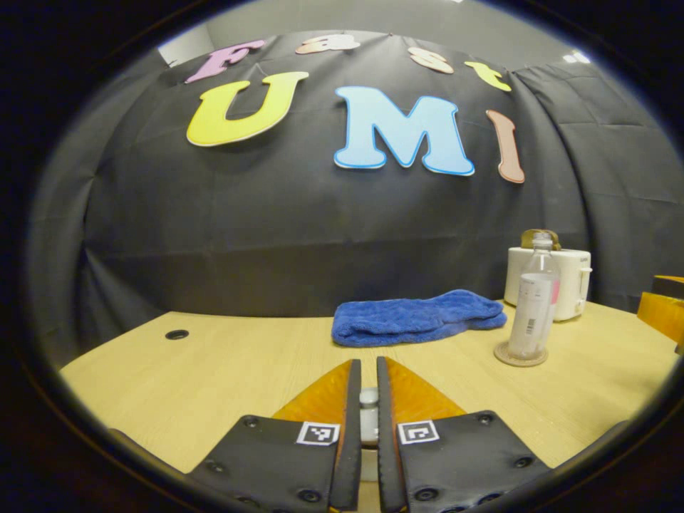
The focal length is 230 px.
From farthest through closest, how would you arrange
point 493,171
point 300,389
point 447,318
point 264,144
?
point 493,171, point 264,144, point 447,318, point 300,389

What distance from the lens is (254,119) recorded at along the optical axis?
453 mm

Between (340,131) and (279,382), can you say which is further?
(340,131)

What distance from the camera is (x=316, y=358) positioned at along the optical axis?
331mm

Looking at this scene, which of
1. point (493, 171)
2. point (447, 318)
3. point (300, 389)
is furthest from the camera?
point (493, 171)

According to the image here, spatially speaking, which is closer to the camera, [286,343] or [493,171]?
[286,343]

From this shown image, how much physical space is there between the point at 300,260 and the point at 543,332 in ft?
1.611

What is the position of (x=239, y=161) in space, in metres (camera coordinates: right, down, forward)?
(-0.254, -0.262, 0.471)

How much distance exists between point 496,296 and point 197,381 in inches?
29.50

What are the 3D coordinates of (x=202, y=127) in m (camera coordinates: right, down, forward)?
(-0.393, -0.398, 0.439)

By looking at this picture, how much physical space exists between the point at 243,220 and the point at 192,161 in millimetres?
258

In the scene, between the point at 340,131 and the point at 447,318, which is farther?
the point at 340,131

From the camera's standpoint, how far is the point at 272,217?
1.615 ft

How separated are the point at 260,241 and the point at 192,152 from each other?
1.173 feet

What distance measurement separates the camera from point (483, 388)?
19.4 centimetres

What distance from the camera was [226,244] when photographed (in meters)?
0.491

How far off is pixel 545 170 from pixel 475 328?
718 mm

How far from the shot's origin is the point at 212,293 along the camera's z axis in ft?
1.658

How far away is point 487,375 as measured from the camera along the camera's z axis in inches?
8.59

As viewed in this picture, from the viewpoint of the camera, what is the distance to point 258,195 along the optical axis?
19.08 inches

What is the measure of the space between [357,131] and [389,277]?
41.7 cm

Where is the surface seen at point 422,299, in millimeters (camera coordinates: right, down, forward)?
(201, 124, 538)

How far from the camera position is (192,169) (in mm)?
458
